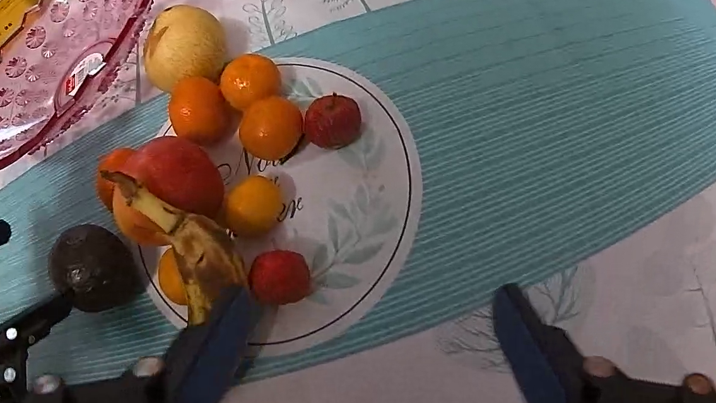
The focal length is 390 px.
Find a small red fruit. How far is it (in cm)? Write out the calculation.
Pixel: (334, 116)
Opposite edges: (305, 121), (361, 121)
Apparent size = 361 − 305 = 56 px
Real size ≈ 3.4 cm
Distance from the camera = focal length × real size ÷ apparent size = 390 × 3.4 ÷ 56 = 23.7 cm
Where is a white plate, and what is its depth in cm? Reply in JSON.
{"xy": [351, 213], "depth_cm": 22.6}
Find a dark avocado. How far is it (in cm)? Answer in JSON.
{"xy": [92, 264], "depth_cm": 18.2}
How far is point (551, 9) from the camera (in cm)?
27.3
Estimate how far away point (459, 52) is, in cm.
26.2
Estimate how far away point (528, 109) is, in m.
0.24
